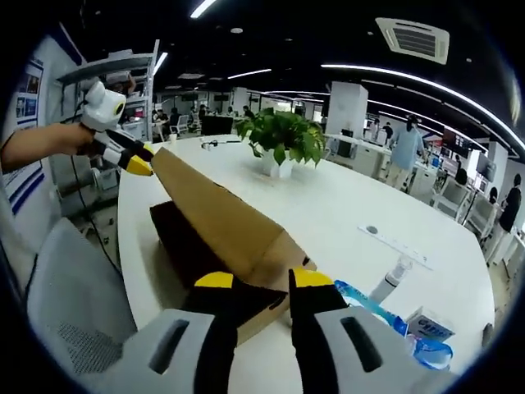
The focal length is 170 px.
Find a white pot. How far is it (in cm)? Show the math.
Location: (281, 171)
Endpoints: (263, 162), (292, 165)
Size in pixels = sqrt((292 - 263)^2 + (165 - 162)^2) = 29 px
Physical size: about 12.8 cm
Depth = focal length * physical size / size in pixels = 170 * 12.8 / 29 = 75.0 cm
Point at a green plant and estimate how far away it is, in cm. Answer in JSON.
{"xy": [281, 131], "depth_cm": 60.3}
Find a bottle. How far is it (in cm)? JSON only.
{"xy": [394, 275], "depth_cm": 18.2}
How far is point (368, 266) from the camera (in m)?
0.32
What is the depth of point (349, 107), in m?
4.37
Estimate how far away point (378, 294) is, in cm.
19.9
